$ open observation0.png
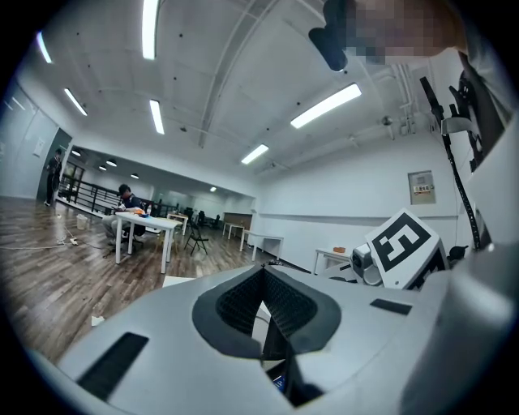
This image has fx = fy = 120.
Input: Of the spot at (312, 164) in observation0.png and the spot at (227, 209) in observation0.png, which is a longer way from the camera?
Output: The spot at (227, 209) in observation0.png is the farther one.
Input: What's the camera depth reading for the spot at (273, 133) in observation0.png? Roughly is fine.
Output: Roughly 2.8m.
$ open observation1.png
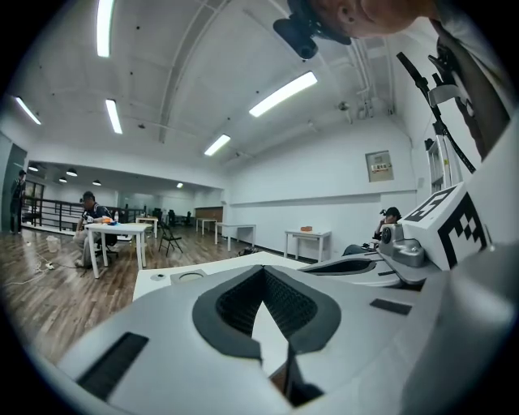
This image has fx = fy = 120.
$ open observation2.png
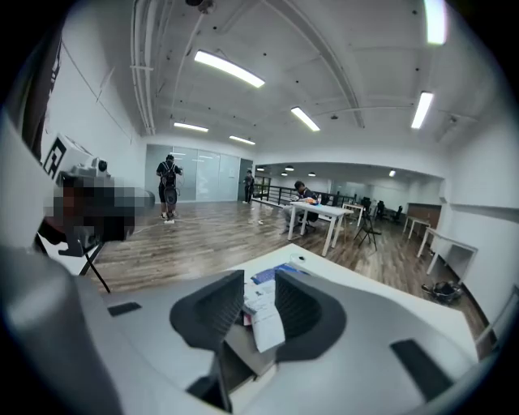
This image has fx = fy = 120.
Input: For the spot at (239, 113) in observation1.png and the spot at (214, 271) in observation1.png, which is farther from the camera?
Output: The spot at (239, 113) in observation1.png is the more distant one.
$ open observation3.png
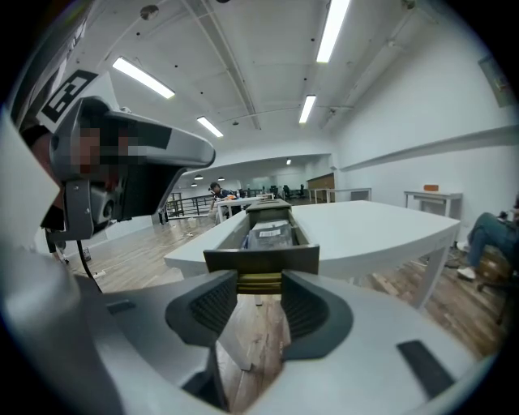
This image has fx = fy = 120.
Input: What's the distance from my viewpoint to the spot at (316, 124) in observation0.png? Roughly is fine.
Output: The spot at (316, 124) in observation0.png sits about 2.3m away.
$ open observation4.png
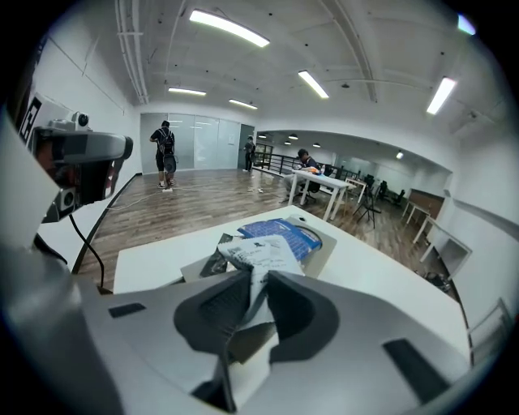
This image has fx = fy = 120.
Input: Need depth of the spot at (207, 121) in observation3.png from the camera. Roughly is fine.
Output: It's roughly 2.5m from the lens.
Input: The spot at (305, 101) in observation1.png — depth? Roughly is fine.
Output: I'd estimate 1.9m.
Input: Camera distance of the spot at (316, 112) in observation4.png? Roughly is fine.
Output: Roughly 3.5m from the viewpoint.
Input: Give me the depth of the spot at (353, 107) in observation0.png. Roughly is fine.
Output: 1.6m, roughly.
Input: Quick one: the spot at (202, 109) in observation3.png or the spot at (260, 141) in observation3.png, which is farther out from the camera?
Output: The spot at (260, 141) in observation3.png is further.
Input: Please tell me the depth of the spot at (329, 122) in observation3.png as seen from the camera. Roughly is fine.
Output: Approximately 3.4m.
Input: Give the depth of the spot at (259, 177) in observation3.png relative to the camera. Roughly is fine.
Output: Looks like 6.0m.
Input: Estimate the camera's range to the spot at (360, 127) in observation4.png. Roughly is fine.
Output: Looks like 2.7m.
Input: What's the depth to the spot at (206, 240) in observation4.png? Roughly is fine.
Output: 0.3m.
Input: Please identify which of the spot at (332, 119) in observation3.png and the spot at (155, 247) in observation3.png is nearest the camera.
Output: The closer one is the spot at (155, 247) in observation3.png.
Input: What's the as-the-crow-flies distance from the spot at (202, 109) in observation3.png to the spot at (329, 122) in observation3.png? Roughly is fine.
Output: Roughly 4.2m.
